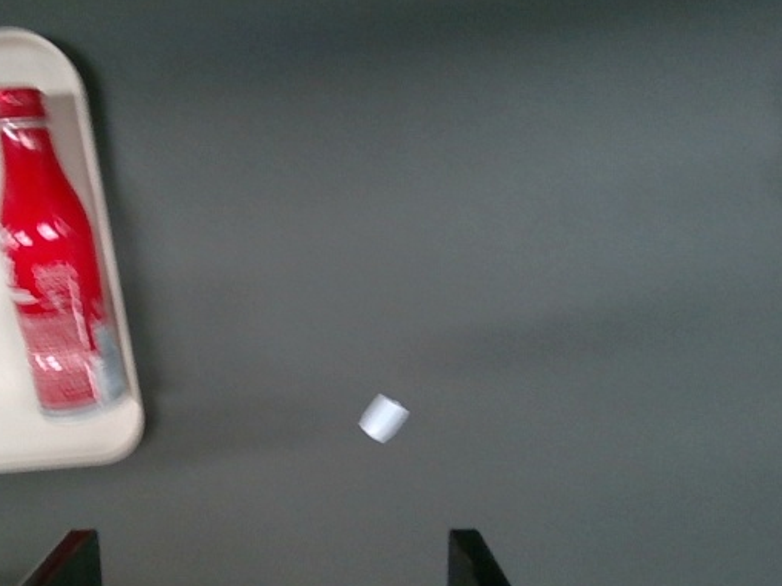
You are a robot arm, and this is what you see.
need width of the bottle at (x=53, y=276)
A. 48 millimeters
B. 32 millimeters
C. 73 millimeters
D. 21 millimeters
A
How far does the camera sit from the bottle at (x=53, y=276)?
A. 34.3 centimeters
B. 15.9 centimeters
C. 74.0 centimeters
A
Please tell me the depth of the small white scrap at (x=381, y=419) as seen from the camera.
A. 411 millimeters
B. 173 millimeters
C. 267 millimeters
A
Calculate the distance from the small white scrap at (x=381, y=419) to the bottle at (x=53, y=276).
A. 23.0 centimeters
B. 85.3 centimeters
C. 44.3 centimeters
A
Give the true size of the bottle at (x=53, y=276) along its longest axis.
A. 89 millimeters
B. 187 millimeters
B
